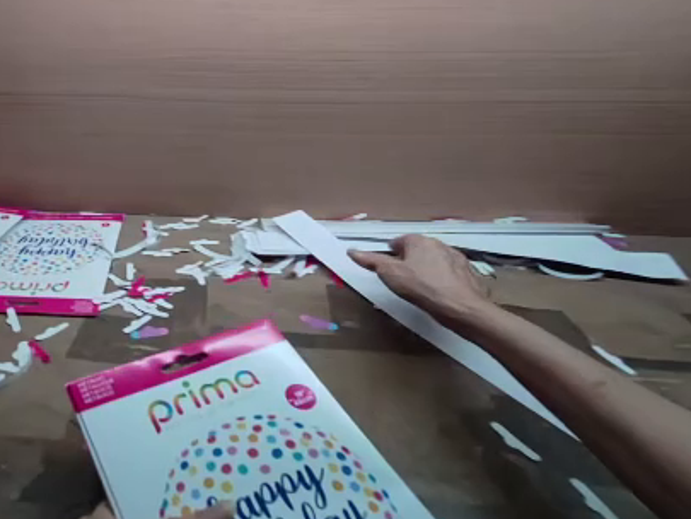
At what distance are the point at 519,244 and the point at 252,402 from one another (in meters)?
0.426

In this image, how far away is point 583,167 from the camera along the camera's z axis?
2.245ft

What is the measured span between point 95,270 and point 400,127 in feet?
1.216

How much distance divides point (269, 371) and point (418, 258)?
166mm

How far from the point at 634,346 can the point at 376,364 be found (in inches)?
8.55

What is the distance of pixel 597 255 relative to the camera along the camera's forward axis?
0.691 metres

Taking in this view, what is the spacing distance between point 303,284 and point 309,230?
8.6cm

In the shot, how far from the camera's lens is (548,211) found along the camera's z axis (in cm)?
73.6

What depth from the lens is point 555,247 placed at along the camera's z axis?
2.267 feet

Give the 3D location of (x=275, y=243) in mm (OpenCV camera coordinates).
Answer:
(-71, -18, 590)

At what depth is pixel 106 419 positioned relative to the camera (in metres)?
0.307

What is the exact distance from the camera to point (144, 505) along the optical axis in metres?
0.293

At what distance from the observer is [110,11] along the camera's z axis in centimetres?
41.0

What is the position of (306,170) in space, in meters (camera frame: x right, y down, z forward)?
(-0.038, -0.128, 0.618)

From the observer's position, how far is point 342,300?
1.801 feet

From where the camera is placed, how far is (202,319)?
1.600 feet

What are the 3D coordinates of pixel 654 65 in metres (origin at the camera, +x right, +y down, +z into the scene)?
(0.284, -0.248, 0.595)
